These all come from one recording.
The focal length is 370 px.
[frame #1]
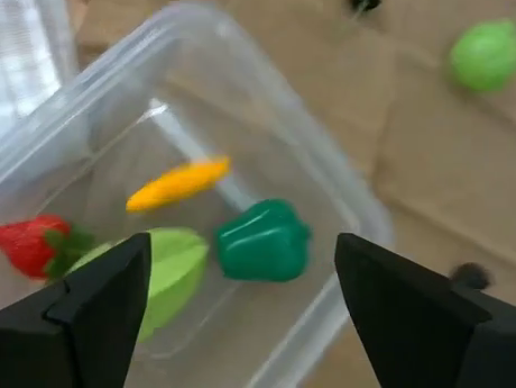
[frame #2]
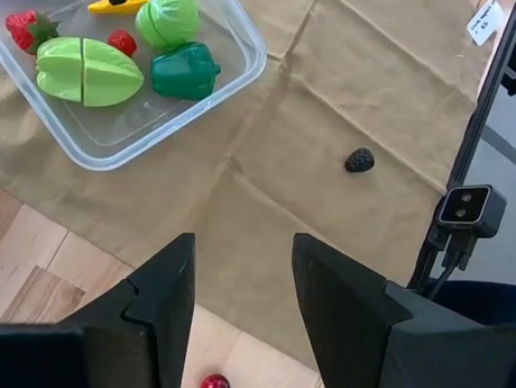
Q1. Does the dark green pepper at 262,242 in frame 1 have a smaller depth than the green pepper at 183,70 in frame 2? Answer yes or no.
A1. yes

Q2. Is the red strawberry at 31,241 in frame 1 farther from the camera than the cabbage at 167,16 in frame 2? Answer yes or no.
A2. no

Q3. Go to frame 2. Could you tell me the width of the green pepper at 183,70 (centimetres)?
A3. 6

